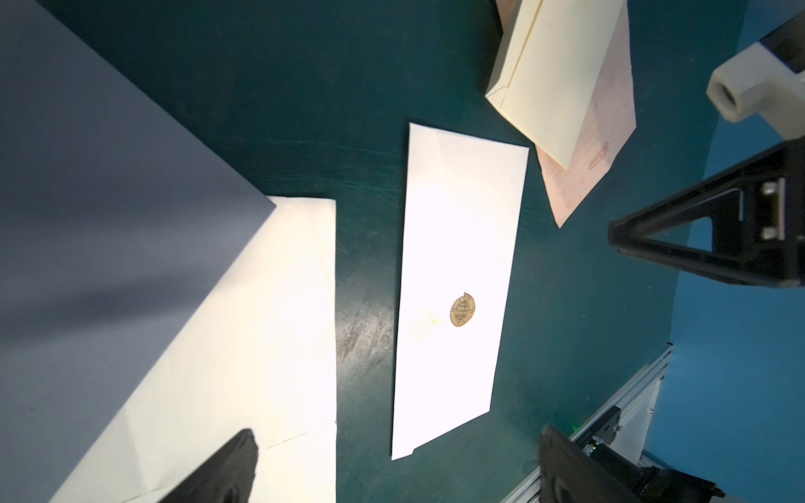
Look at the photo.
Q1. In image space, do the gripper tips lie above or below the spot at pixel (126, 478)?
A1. In the 2D image, the gripper tips are above the spot at pixel (126, 478).

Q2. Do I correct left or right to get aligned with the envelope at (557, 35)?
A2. Going by the photo, right.

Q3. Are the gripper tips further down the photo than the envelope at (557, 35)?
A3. Yes.

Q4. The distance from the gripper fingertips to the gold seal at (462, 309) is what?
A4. About 5.2 in from the gold seal at (462, 309).

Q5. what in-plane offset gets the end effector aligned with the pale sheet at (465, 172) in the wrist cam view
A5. Just 1.8 in right and 2.3 in up.

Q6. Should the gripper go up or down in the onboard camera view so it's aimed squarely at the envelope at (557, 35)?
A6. Go up.

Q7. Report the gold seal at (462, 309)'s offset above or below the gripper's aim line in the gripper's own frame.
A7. It's 1.3 in down.

